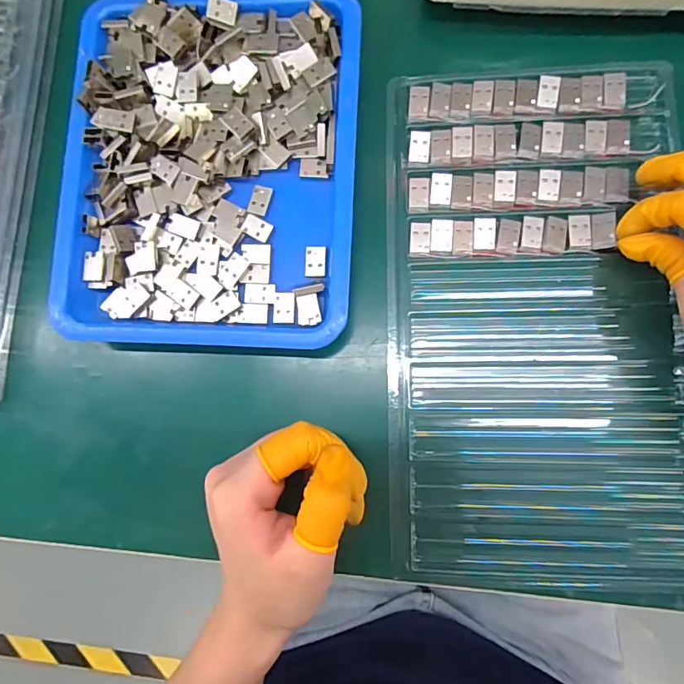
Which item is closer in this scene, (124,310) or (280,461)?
(280,461)

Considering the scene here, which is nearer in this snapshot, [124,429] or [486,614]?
[124,429]

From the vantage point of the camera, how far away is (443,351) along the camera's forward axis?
0.28m

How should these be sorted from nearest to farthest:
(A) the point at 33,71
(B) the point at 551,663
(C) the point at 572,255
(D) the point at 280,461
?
(D) the point at 280,461, (C) the point at 572,255, (A) the point at 33,71, (B) the point at 551,663

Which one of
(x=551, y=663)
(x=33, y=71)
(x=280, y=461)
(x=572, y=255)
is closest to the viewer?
(x=280, y=461)

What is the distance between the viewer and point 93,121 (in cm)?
29.3

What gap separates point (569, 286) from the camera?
279 mm

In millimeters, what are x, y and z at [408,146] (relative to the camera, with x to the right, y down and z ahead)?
(39, -117, 293)

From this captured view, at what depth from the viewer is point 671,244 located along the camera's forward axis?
0.806 feet

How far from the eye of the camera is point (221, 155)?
29.6 centimetres

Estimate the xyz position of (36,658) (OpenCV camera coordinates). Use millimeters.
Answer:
(-654, 677, 1039)

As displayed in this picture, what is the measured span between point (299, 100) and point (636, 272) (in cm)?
21.5

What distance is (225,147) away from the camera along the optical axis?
0.964 feet

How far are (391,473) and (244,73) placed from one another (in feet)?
0.82

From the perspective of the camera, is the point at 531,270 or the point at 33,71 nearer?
the point at 531,270

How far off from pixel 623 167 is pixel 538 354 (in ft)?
0.38

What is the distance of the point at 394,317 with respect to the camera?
0.29 metres

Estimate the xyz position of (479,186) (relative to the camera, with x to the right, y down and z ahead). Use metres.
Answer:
(0.080, -0.090, 0.286)

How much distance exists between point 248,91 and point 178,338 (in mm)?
154

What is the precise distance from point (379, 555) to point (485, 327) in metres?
0.14

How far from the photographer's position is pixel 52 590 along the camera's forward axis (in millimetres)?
1240

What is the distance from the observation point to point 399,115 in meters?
0.30

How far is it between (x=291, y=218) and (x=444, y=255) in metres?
0.09
